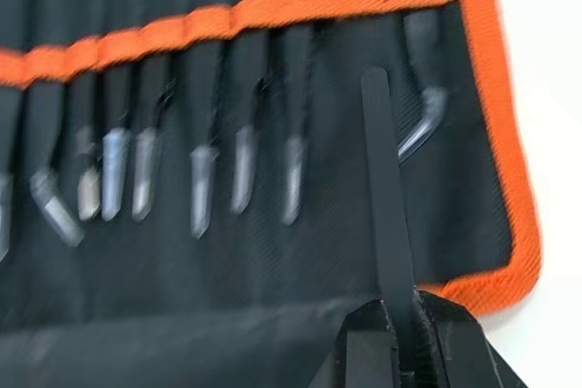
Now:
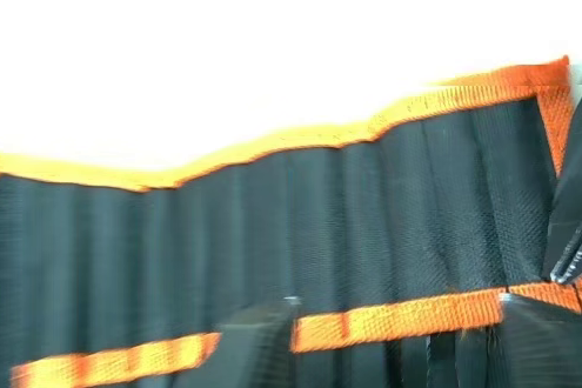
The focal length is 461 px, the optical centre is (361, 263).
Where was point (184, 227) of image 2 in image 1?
out of view
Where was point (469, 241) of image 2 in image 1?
out of view
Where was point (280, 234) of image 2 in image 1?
out of view
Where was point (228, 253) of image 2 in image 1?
out of view
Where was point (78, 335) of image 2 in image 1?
out of view
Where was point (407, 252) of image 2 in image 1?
out of view
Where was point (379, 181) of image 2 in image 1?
out of view
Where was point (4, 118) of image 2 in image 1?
out of view
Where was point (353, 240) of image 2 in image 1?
out of view
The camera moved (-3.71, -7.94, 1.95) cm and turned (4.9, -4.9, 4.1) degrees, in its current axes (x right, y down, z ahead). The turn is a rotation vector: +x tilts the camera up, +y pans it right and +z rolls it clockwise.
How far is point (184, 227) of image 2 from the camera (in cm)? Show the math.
Match in image 1: out of view, so can't triangulate
Depth by eye ≈ 12.5 cm
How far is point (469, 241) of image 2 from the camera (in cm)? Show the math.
Match in image 1: out of view, so can't triangulate
Depth by eye ≈ 11.0 cm
